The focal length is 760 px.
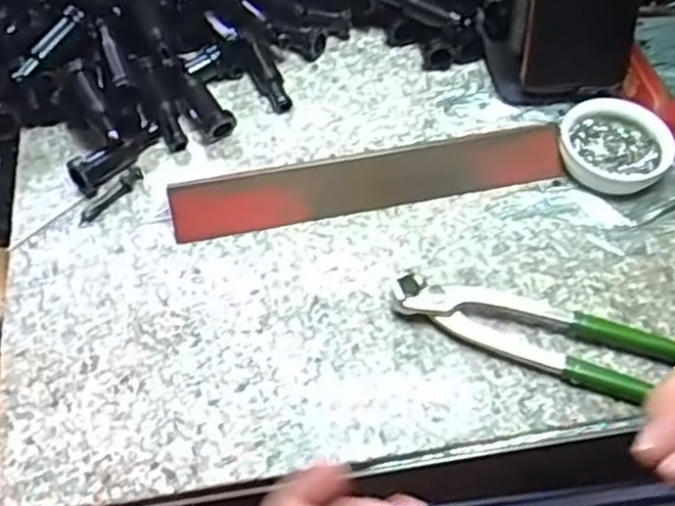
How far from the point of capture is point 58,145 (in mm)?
522

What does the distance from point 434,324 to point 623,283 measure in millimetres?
126

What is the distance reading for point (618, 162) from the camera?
1.702 feet

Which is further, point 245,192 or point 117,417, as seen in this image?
point 245,192

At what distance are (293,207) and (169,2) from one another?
194 mm

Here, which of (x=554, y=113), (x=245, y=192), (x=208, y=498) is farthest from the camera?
(x=554, y=113)

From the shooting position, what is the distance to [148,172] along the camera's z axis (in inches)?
20.09

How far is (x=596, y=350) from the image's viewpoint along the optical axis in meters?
0.445

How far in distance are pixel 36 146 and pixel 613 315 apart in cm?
39.5

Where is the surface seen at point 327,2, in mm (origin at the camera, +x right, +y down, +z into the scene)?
(-8, -199, 595)

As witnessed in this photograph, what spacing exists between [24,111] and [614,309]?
40.5 cm

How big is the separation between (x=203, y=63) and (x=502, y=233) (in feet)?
0.811

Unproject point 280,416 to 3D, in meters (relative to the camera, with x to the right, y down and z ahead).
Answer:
(-0.031, 0.088, 0.412)

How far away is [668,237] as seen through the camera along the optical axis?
0.493 meters

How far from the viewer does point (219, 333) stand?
44.0 centimetres

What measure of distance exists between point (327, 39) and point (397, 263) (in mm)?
220

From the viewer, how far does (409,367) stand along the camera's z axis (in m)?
0.431

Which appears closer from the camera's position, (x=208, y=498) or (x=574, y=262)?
(x=208, y=498)

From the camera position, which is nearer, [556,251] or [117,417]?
[117,417]

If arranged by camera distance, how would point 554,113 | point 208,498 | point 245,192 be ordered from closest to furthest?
point 208,498 → point 245,192 → point 554,113

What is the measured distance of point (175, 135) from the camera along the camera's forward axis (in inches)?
20.46

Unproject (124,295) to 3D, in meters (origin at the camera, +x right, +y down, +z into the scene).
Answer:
(-0.127, 0.026, 0.453)

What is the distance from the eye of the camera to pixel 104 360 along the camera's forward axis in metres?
0.429
